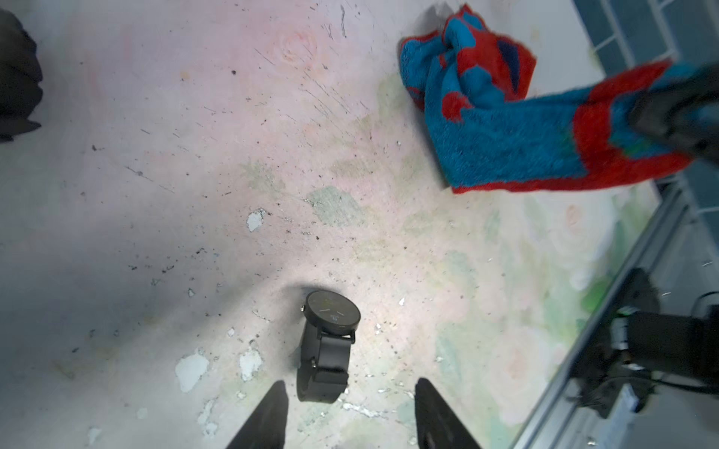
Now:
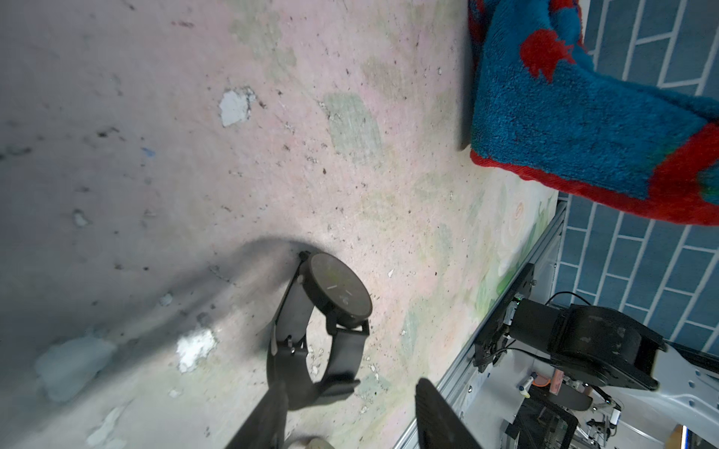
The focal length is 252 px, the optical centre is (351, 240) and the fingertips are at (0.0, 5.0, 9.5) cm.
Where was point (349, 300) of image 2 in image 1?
[339, 318]
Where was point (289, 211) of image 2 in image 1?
[297, 268]
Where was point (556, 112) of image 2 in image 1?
[481, 139]
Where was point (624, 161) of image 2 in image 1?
[550, 152]
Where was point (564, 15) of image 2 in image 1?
[467, 74]
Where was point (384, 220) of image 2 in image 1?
[380, 259]
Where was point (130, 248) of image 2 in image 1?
[212, 304]
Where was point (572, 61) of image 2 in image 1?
[469, 105]
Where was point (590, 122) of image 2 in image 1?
[503, 137]
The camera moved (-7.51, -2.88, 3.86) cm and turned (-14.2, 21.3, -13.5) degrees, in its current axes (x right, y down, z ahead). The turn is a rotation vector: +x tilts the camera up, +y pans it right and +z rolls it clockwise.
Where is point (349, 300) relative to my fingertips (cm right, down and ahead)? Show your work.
In image 1: (339, 318)
Lens distortion: small
Without the rotation = (339, 318) rotated by (14.2, -21.3, 13.5) degrees = (230, 241)
Shift in x = 230 - 349 = -119 px
Pixels from centre = 230 - 351 = -121 px
Depth = (focal length * move right - pixels from centre * move ahead) / shift = (252 * (-7.51) - (-121) * 3.86) / (-119) = (-1892.52 - (-467.06)) / (-119) = -1425.46 / (-119) = 12.0 cm
Right of the camera = (x - centre x) * depth / focal length = (349 - 351) * 12.0 / 252 = -0.1 cm
Down from the camera = (y - centre y) * depth / focal length = (300 - 240) * 12.0 / 252 = 2.9 cm
From the fingertips = (right, down, depth) - fingertips = (-0.1, 2.9, 12.0) - (0.0, 5.0, 9.5) = (-0.1, -2.1, 2.5) cm
Between the fingers? no
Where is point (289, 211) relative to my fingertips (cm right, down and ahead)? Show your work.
In image 1: (297, 268)
Lens distortion: small
Without the rotation = (297, 268) rotated by (14.2, -21.3, 13.5) degrees = (186, 176)
Shift in x = 186 - 289 = -103 px
Pixels from centre = 186 - 351 = -165 px
Depth = (focal length * move right - pixels from centre * move ahead) / shift = (252 * (-7.51) - (-165) * 3.86) / (-103) = (-1892.52 - (-636.9)) / (-103) = -1255.62 / (-103) = 12.2 cm
Right of the camera = (x - centre x) * depth / focal length = (289 - 351) * 12.2 / 252 = -3.0 cm
Down from the camera = (y - centre y) * depth / focal length = (211 - 240) * 12.2 / 252 = -1.4 cm
From the fingertips = (right, down, depth) - fingertips = (-3.0, -1.4, 12.2) - (0.0, 5.0, 9.5) = (-3.0, -6.4, 2.7) cm
Between the fingers? no
